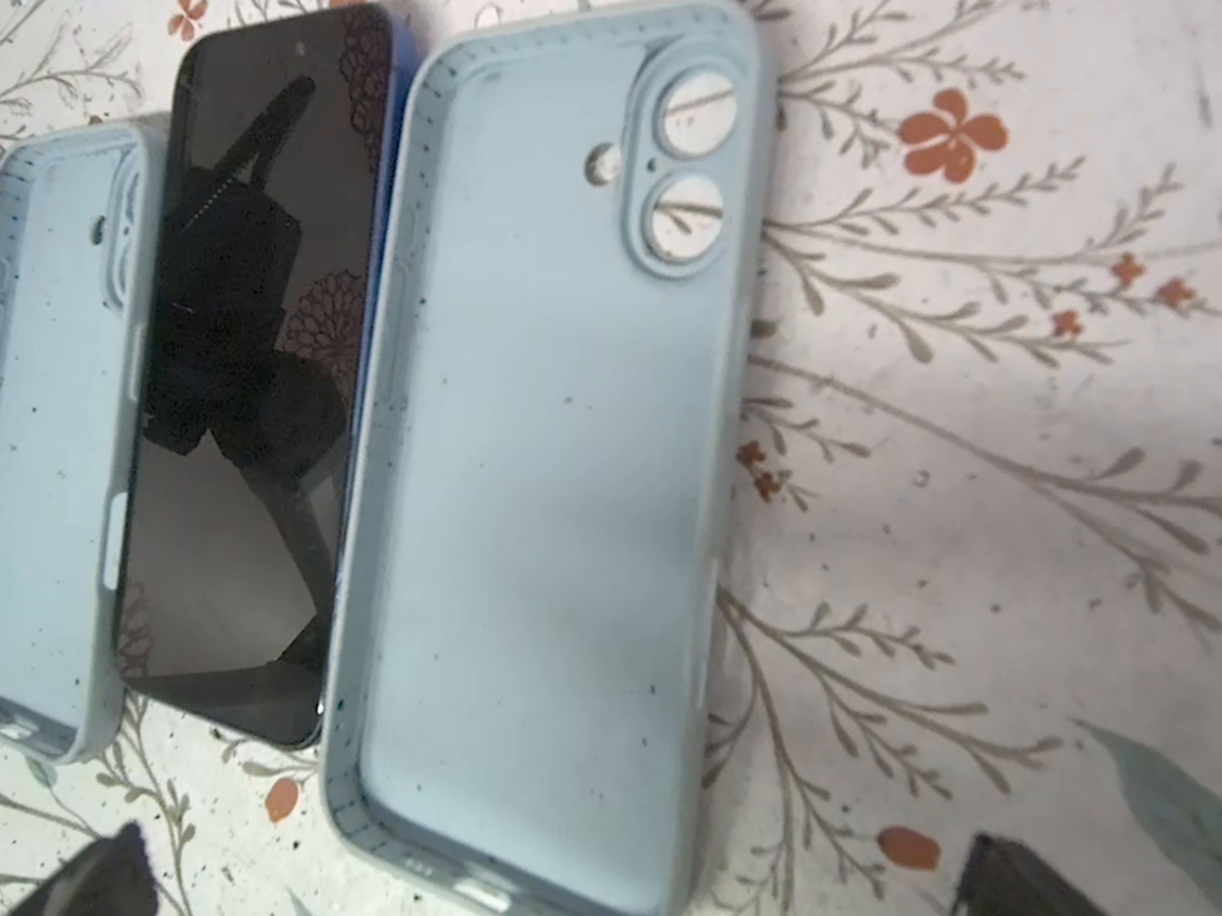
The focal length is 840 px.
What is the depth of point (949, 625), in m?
0.12
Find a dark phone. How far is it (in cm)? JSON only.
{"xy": [289, 94], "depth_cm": 18.7}
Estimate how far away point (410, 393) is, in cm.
17.6
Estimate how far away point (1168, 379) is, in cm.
11.4
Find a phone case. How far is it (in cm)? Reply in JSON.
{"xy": [557, 350], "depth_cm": 15.9}
